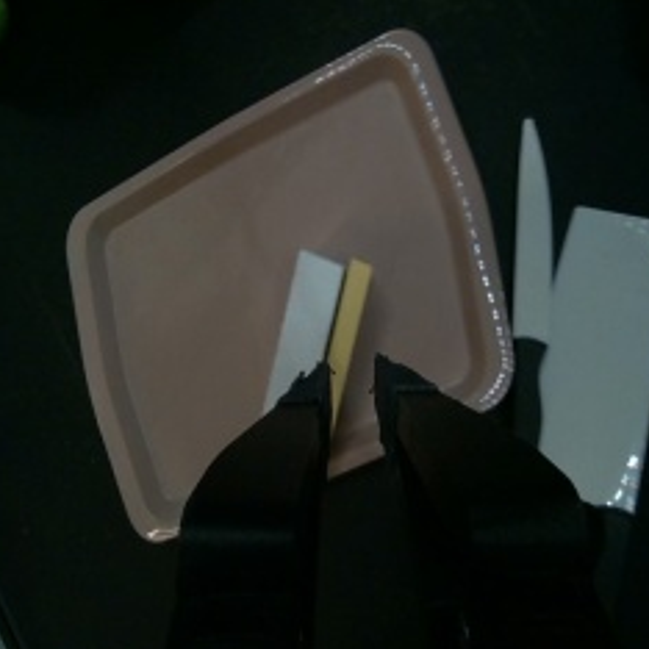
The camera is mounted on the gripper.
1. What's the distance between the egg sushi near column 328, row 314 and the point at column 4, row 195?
221 millimeters
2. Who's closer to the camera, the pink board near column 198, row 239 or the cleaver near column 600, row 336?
The cleaver
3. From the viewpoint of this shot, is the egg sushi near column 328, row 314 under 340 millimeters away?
Yep
